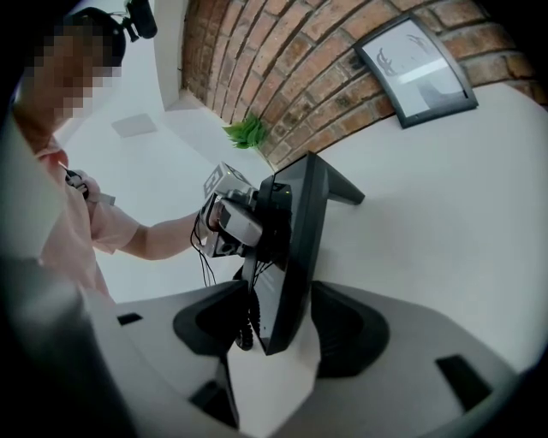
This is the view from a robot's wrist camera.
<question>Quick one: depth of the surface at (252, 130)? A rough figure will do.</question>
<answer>40cm</answer>
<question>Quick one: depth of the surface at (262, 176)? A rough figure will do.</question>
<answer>60cm</answer>
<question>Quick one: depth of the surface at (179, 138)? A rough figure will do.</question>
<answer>44cm</answer>
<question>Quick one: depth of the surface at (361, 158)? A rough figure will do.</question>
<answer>27cm</answer>
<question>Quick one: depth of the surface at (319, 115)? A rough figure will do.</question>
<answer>31cm</answer>
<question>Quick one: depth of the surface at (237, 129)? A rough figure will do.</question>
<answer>40cm</answer>
